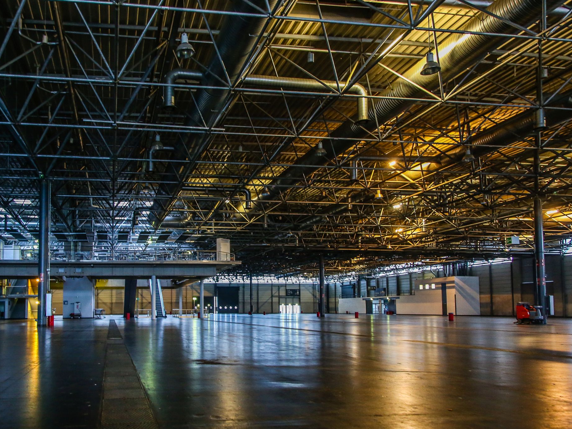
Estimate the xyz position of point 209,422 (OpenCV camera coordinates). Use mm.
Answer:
(-895, 2440, 6164)

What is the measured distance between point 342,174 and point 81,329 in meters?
18.9

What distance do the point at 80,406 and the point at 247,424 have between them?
2575 millimetres

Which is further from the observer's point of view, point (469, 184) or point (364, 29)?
point (469, 184)

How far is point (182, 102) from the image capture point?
2424 cm

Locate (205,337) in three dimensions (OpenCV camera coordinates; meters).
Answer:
(-3.48, 5.34, 22.86)

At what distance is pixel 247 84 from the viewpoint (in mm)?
18244

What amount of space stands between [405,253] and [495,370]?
55041 mm

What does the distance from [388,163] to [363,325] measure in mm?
11411

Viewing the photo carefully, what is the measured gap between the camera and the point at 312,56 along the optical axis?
1863 centimetres

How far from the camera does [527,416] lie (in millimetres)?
6513

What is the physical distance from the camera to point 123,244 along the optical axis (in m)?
64.2

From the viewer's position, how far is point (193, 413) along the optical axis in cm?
669

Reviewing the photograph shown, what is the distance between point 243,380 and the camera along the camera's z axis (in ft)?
31.7

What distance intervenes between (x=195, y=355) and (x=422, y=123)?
1754 cm

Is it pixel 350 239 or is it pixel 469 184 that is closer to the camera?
pixel 469 184

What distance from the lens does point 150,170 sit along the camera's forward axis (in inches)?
1078

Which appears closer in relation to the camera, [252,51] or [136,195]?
[252,51]

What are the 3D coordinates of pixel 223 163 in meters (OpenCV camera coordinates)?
(-3.22, -2.65, 27.34)

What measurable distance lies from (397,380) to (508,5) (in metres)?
10.5

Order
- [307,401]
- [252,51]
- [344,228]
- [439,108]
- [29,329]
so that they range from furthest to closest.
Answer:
[344,228] → [29,329] → [439,108] → [252,51] → [307,401]

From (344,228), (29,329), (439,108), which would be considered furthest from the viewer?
(344,228)

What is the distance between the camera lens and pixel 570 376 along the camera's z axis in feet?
33.2
